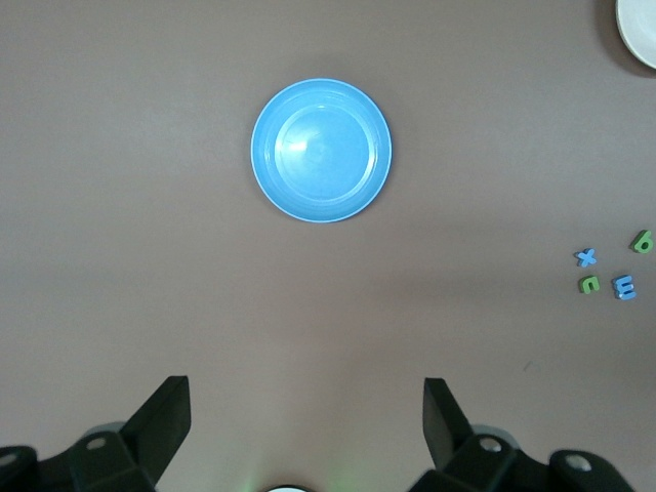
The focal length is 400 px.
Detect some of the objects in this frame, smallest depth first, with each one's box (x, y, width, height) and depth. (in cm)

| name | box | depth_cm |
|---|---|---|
| blue plate | [251, 79, 141, 143] | 57.9 |
| blue letter | [575, 248, 22, 20] | 60.4 |
| blue letter | [613, 275, 24, 25] | 61.0 |
| green letter | [579, 276, 22, 18] | 61.2 |

